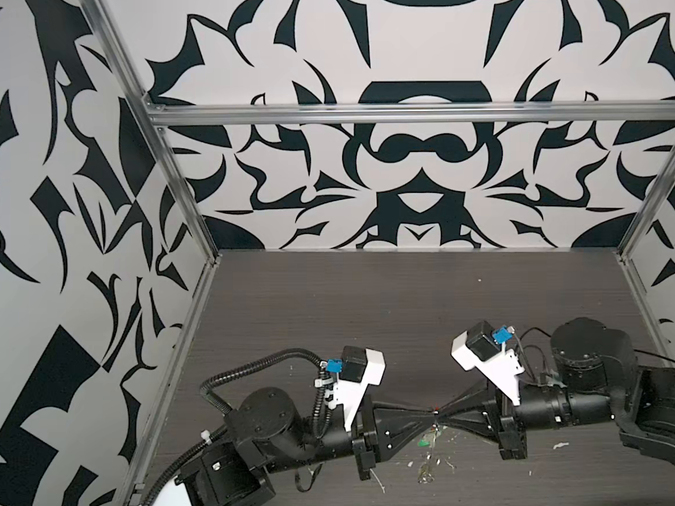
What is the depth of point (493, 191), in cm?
112.8
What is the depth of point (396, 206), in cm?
117.0
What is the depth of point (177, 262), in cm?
110.1
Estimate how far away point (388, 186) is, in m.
1.11
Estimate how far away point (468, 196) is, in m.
1.15
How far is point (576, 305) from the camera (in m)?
1.13
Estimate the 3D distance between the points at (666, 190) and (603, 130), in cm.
24.7
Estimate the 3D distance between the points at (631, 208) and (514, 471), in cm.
76.3
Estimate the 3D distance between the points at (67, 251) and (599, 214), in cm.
119.5
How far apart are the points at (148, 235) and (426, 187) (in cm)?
66.7
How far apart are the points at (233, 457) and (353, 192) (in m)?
0.79
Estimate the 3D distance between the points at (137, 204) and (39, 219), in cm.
26.9
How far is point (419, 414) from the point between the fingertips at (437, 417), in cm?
2.4
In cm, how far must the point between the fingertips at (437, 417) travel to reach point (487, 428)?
6.3
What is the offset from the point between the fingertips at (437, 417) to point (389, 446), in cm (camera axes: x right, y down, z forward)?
-5.8, 3.0, -1.5
